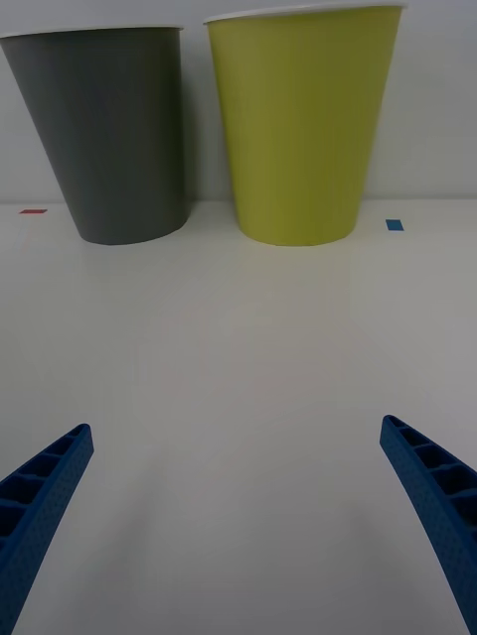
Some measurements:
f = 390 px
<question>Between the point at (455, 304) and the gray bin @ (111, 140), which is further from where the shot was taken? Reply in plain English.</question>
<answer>Between the gray bin @ (111, 140) and the point at (455, 304), the one lying at greater depth is the gray bin @ (111, 140).</answer>
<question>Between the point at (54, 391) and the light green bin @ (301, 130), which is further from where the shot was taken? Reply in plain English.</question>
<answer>Between the light green bin @ (301, 130) and the point at (54, 391), the one lying at greater depth is the light green bin @ (301, 130).</answer>
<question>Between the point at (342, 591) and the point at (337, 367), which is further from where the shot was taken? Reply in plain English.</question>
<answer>Between the point at (337, 367) and the point at (342, 591), the one lying at greater depth is the point at (337, 367).</answer>
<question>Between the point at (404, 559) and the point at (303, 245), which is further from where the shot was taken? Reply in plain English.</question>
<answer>Between the point at (303, 245) and the point at (404, 559), the one lying at greater depth is the point at (303, 245).</answer>
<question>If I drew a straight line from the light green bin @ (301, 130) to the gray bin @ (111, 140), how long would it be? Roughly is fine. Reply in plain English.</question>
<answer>The light green bin @ (301, 130) and the gray bin @ (111, 140) are 209 mm apart.</answer>
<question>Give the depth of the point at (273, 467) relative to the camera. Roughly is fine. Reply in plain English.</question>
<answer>Along the camera's viewing axis, the point at (273, 467) is 228 mm out.</answer>
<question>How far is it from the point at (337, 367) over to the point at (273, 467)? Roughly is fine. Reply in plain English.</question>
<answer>The Euclidean distance from the point at (337, 367) to the point at (273, 467) measures 100 mm.</answer>
